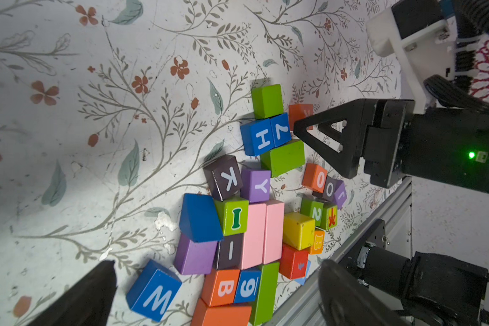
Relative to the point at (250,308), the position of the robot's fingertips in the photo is higher.
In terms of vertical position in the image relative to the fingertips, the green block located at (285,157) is further up.
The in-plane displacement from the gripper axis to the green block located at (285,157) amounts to 2.6 inches to the right and 1.2 inches down.
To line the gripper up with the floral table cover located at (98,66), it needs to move 3.5 inches to the left.
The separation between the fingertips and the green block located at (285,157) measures 6.6 inches.
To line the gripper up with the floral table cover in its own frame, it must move 2.7 inches up.
